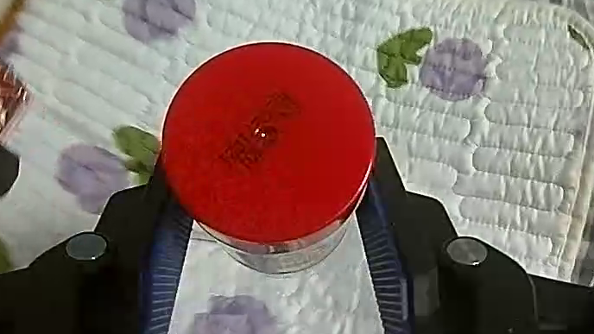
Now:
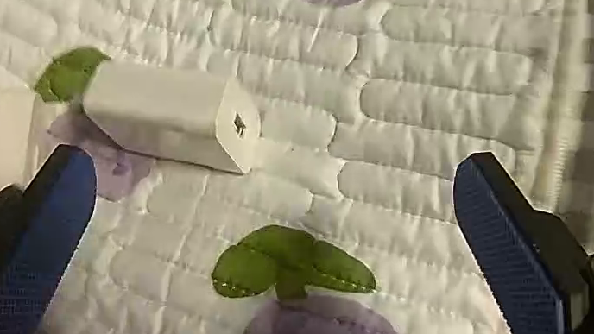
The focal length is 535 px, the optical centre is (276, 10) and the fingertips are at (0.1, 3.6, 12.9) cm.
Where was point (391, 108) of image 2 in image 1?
[492, 165]
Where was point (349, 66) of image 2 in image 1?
[465, 138]
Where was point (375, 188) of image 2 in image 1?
[482, 213]
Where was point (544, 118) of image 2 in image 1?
[581, 171]
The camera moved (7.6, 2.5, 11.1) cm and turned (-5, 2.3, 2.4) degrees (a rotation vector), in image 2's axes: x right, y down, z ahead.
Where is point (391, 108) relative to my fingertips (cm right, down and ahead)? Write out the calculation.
Same point in image 1: (492, 165)
Lens distortion: too large to triangulate
Depth ≈ 18.0 cm
Right of the camera ≈ 4.0 cm
Down from the camera ≈ 3.4 cm
Offset = (right, down, depth) - fingertips = (4.0, 3.4, 18.0) - (0.1, 3.6, 12.9) = (3.9, -0.2, 5.1) cm
If I closed now, would that point be between the fingertips? no
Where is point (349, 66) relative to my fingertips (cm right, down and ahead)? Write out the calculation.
Same point in image 1: (465, 138)
Lens distortion: too large to triangulate
Depth ≈ 19.4 cm
Right of the camera = (x - centre x) · depth / focal length = (349 - 276) · 19.4 / 535 = 2.6 cm
Down from the camera = (y - centre y) · depth / focal length = (66 - 10) · 19.4 / 535 = 2.0 cm
Offset = (right, down, depth) - fingertips = (2.6, 2.0, 19.4) - (0.1, 3.6, 12.9) = (2.5, -1.6, 6.5) cm
If I closed now, would that point be between the fingertips? no
